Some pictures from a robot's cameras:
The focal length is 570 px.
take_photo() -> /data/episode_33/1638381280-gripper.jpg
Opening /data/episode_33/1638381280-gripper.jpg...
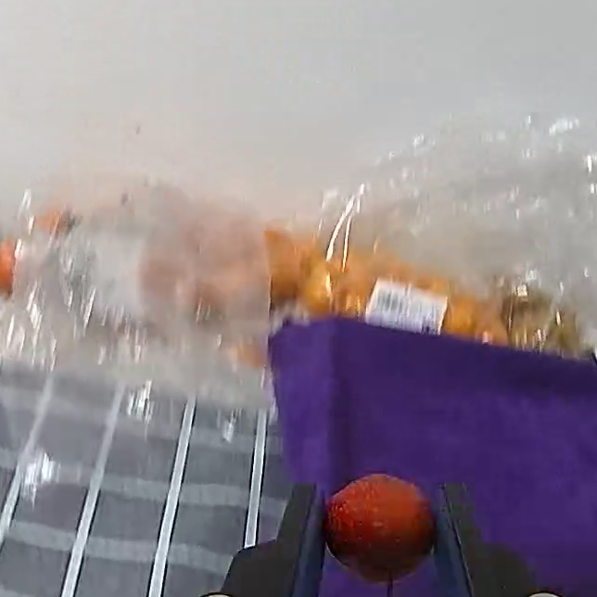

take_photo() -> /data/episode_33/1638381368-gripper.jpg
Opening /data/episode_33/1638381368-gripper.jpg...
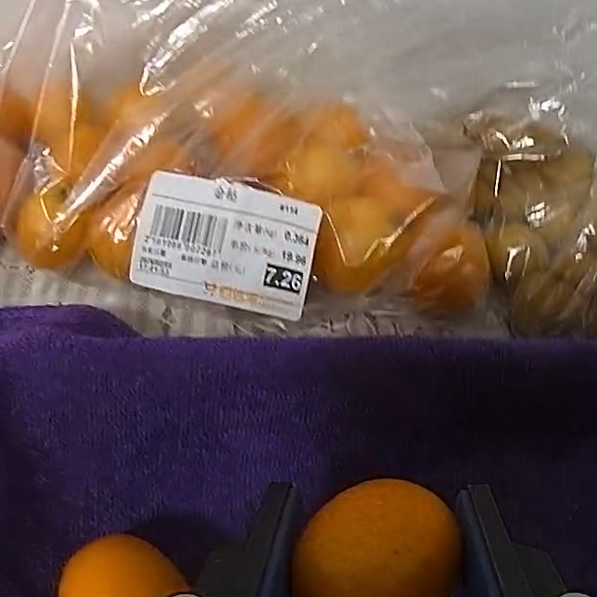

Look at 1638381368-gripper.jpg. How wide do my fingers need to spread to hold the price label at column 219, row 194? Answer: 3.8cm
